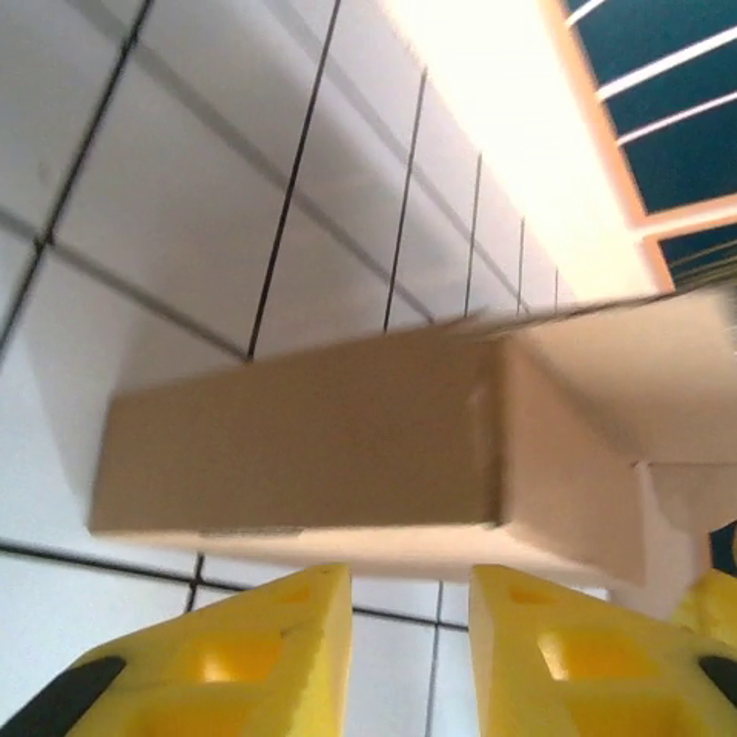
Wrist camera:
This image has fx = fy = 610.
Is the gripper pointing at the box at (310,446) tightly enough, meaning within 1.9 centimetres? nope
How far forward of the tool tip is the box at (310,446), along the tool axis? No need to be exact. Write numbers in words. seven centimetres
